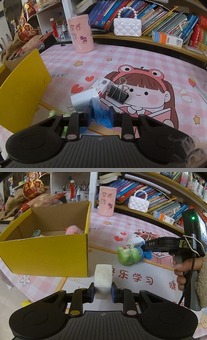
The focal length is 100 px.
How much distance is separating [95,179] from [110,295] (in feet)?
2.005

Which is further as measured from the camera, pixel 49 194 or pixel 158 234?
pixel 49 194

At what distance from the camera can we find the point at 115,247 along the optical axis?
0.312 metres

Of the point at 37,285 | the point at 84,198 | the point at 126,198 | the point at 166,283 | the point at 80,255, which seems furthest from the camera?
the point at 84,198

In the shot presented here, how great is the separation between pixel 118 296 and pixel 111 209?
474mm

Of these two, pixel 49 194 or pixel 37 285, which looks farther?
pixel 49 194

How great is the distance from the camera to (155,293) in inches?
8.38

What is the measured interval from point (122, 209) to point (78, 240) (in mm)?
524

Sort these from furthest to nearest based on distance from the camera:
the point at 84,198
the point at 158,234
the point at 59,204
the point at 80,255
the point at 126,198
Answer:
the point at 84,198, the point at 126,198, the point at 158,234, the point at 59,204, the point at 80,255

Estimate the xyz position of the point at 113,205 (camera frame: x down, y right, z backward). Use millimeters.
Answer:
(-293, 50, -446)

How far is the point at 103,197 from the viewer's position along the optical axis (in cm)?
40.7

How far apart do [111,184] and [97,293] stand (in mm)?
667

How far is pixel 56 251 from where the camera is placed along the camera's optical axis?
153 mm

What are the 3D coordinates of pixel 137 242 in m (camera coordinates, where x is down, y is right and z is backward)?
(-0.055, 0.100, -0.272)

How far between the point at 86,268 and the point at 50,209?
26.4 centimetres

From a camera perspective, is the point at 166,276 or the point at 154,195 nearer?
the point at 166,276

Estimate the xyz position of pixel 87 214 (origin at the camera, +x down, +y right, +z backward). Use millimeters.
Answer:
(-101, -35, -188)

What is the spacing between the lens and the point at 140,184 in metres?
0.438

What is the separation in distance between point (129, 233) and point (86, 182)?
2.361 feet

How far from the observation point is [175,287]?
22.9 centimetres

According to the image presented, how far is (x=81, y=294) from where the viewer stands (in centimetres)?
9.1

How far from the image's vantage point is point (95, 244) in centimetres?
31.1

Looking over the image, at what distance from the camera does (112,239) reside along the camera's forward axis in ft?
1.121
